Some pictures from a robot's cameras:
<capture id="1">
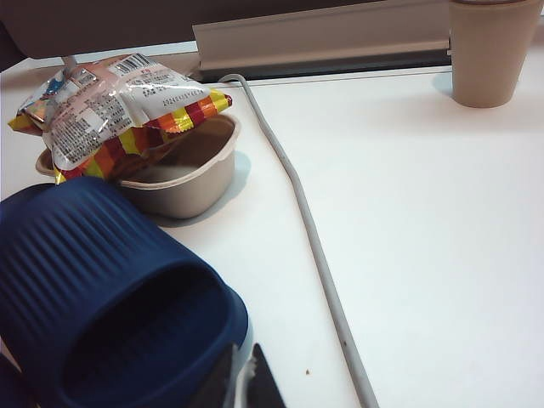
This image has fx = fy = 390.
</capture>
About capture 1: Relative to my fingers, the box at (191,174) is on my left.
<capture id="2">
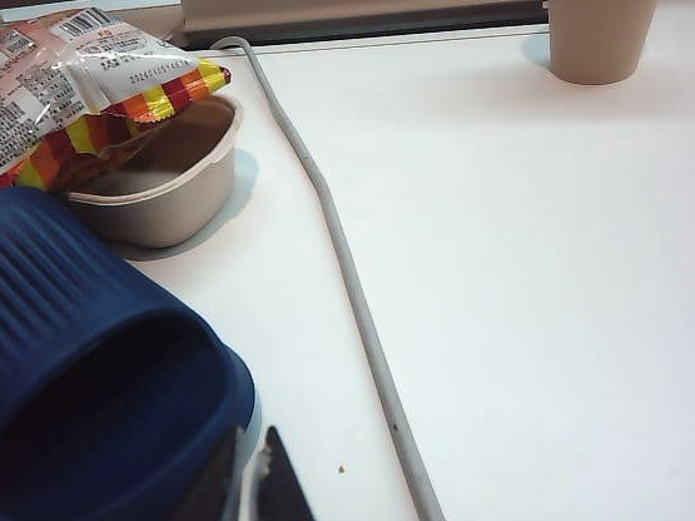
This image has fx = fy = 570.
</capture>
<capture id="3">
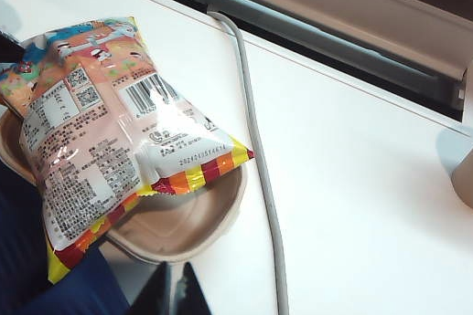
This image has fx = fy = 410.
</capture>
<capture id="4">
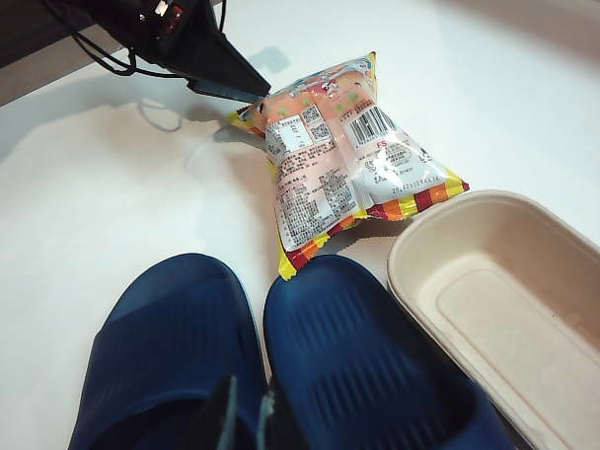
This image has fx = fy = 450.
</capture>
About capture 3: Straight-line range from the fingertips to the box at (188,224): twenty-four centimetres.
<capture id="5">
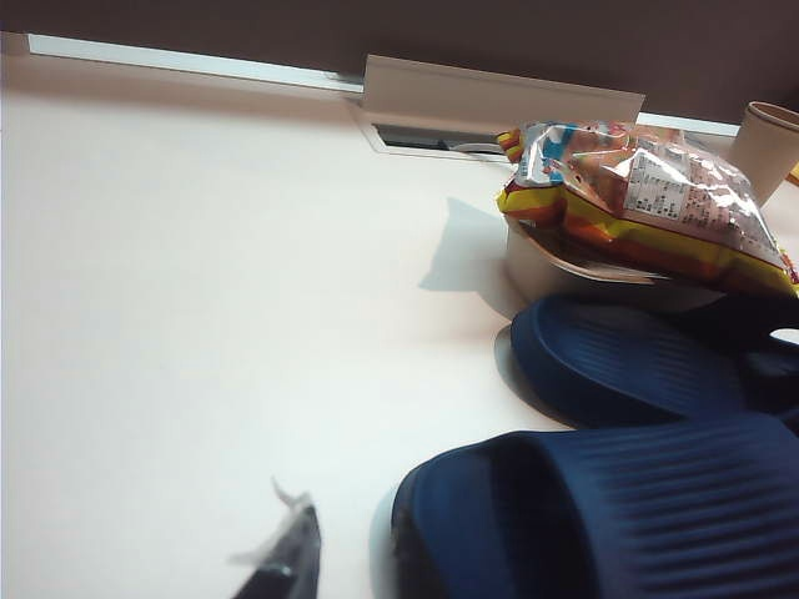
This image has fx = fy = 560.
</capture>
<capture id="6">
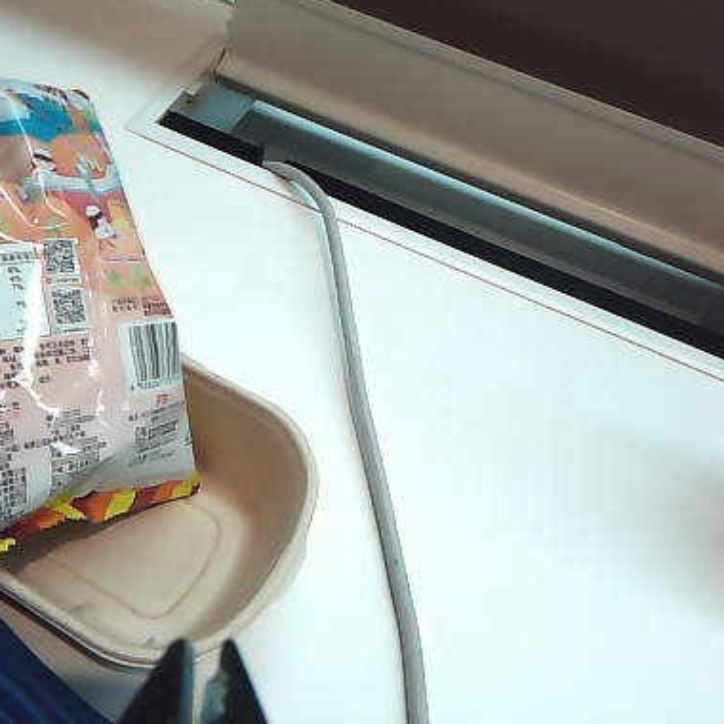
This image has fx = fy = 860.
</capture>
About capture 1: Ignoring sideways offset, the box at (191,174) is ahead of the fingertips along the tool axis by nineteen centimetres.
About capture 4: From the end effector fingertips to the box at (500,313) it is twenty-five centimetres.
